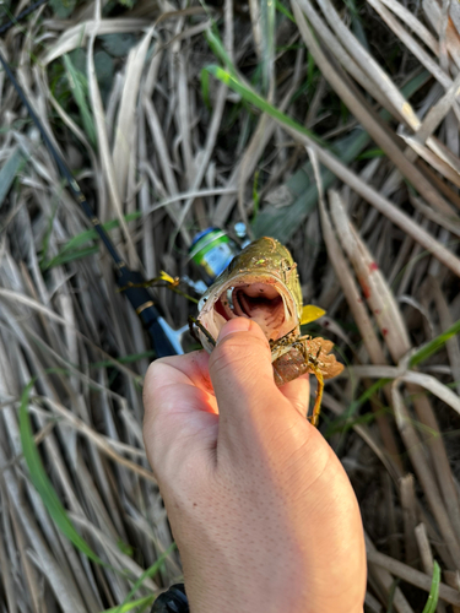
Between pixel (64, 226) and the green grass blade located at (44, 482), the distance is 8.9 inches.
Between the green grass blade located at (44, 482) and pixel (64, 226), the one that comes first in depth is the green grass blade located at (44, 482).
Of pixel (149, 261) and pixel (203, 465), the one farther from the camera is pixel (149, 261).
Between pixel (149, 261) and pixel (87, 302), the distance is 2.5 inches.
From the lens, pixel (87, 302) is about 20.7 inches away.
